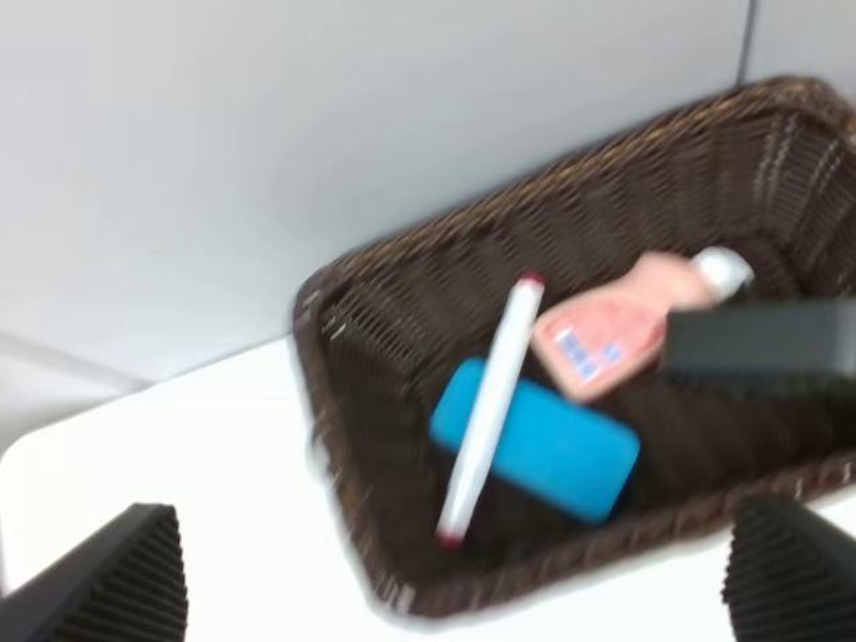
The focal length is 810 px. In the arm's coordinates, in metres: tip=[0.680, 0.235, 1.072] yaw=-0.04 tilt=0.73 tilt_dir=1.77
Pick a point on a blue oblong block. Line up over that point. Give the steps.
Blue oblong block: pixel (555, 462)
Where the gripper would land: (562, 560)
Error right in the image ≈ -0.005 m
Error up in the image ≈ 0.052 m
Image right, in the arm's axes = (cos(yaw), sin(yaw)) = (cos(-0.04), sin(-0.04)) = (0.999, -0.040)
Image up, in the arm's axes = (-sin(yaw), cos(yaw)) = (0.040, 0.999)
Move = error right * image right + error up * image up = -0.005 * (0.999, -0.040) + 0.052 * (0.040, 0.999) = (-0.003, 0.052) m
Goal = tip + move = (0.680, 0.235) + (-0.003, 0.052) = (0.677, 0.287) m
Distance to move = sqrt((-0.003)^2 + 0.052^2) = 0.052 m
Lined up before the move (within 0.02 m)? 0.052 >= 0.02, so no
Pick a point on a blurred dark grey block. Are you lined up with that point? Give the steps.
Blurred dark grey block: pixel (763, 341)
Where the gripper would land: (562, 560)
Error right in the image ≈ 0.091 m
Error up in the image ≈ 0.091 m
Image right, in the arm's axes = (cos(yaw), sin(yaw)) = (cos(-0.04), sin(-0.04)) = (0.999, -0.040)
Image up, in the arm's axes = (-sin(yaw), cos(yaw)) = (0.040, 0.999)
Move = error right * image right + error up * image up = 0.091 * (0.999, -0.040) + 0.091 * (0.040, 0.999) = (0.095, 0.087) m
Goal = tip + move = (0.680, 0.235) + (0.095, 0.087) = (0.775, 0.322) m
Distance to move = sqrt(0.095^2 + 0.087^2) = 0.129 m
Lined up (within 0.02 m)? 0.129 >= 0.02, so no
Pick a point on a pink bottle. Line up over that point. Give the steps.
Pink bottle: pixel (609, 328)
Where the gripper would land: (562, 560)
Error right in the image ≈ 0.027 m
Error up in the image ≈ 0.119 m
Image right, in the arm's axes = (cos(yaw), sin(yaw)) = (cos(-0.04), sin(-0.04)) = (0.999, -0.040)
Image up, in the arm's axes = (-sin(yaw), cos(yaw)) = (0.040, 0.999)
Move = error right * image right + error up * image up = 0.027 * (0.999, -0.040) + 0.119 * (0.040, 0.999) = (0.032, 0.118) m
Goal = tip + move = (0.680, 0.235) + (0.032, 0.118) = (0.712, 0.353) m
Distance to move = sqrt(0.032^2 + 0.118^2) = 0.122 m
Lined up before the move (within 0.02 m)? 0.122 >= 0.02, so no
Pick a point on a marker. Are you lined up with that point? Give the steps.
Marker: pixel (491, 408)
Where the gripper would land: (562, 560)
Error right in the image ≈ -0.035 m
Error up in the image ≈ 0.078 m
Image right, in the arm's axes = (cos(yaw), sin(yaw)) = (cos(-0.04), sin(-0.04)) = (0.999, -0.040)
Image up, in the arm's axes = (-sin(yaw), cos(yaw)) = (0.040, 0.999)
Move = error right * image right + error up * image up = -0.035 * (0.999, -0.040) + 0.078 * (0.040, 0.999) = (-0.032, 0.079) m
Goal = tip + move = (0.680, 0.235) + (-0.032, 0.079) = (0.648, 0.314) m
Distance to move = sqrt((-0.032)^2 + 0.079^2) = 0.085 m
Lined up (within 0.02 m)? 0.085 >= 0.02, so no
